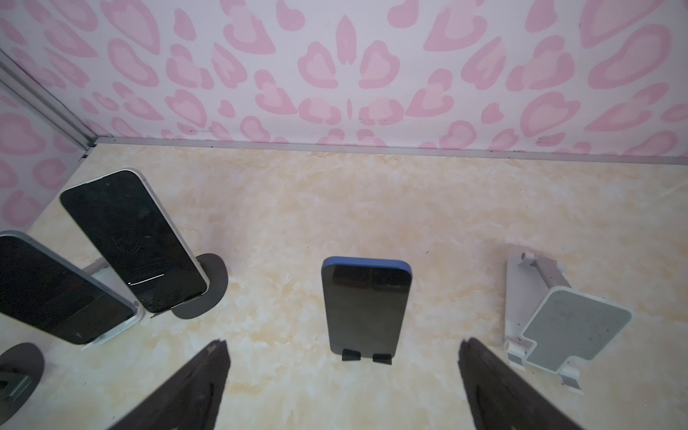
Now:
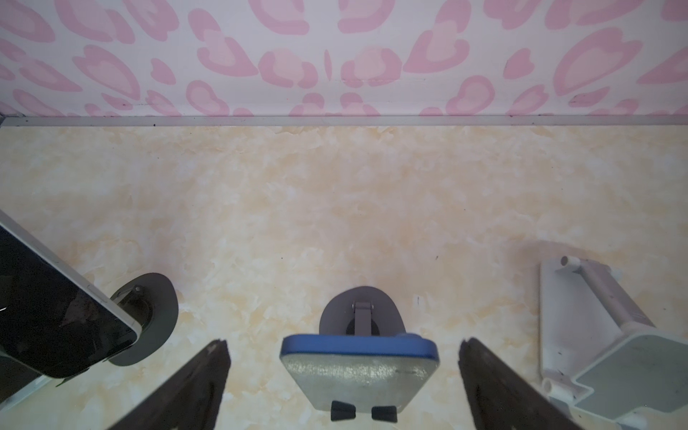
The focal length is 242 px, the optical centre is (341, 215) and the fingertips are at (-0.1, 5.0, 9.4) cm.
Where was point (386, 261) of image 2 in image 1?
[388, 252]
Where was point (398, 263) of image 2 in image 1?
[397, 255]
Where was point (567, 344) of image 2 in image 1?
[524, 317]
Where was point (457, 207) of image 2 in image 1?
[444, 216]
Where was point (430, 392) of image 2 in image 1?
[417, 349]
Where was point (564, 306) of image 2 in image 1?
[523, 291]
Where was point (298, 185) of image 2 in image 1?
[322, 195]
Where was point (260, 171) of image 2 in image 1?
[293, 183]
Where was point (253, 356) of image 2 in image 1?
[283, 317]
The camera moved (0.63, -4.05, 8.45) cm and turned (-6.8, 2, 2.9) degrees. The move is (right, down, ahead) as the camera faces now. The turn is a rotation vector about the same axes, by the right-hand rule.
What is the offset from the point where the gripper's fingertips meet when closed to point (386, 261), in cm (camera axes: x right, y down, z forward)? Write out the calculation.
Same point in image 1: (388, 252)
Lens distortion: small
Corrected for the turn = (388, 252) rotated by (6.8, -2, -2.9) degrees = (380, 221)
Parallax in y = 221 - 261 = -40 px
Pixels from centre = 221 - 215 = 6 px
Depth = (focal length * move down - pixels from centre * move ahead) / parallax = (242 * (-4.05) - 6 * 8.45) / (-40) = (-980.1 - 50.7) / (-40) = -1030.8 / (-40) = 25.8 cm
Right of the camera: about 4.8 cm
Down from the camera: about 4.6 cm
Offset = (right, down, depth) - fingertips = (4.8, 4.6, 25.8) - (-0.1, 5.0, 9.4) = (4.9, -0.4, 16.4) cm
Between the fingers? no
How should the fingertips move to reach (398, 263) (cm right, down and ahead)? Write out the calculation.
Same point in image 1: (397, 255)
Lens distortion: small
Corrected for the turn = (397, 255) rotated by (6.8, -2, -2.9) degrees = (389, 223)
Parallax in y = 223 - 263 = -40 px
Pixels from centre = 223 - 215 = 8 px
Depth = (focal length * move down - pixels from centre * move ahead) / parallax = (242 * (-4.05) - 8 * 8.45) / (-40) = (-980.1 - 67.6) / (-40) = -1047.7 / (-40) = 26.2 cm
Right of the camera: about 6.1 cm
Down from the camera: about 4.9 cm
Offset = (right, down, depth) - fingertips = (6.1, 4.9, 26.2) - (-0.1, 5.0, 9.4) = (6.2, -0.1, 16.8) cm
Between the fingers? no
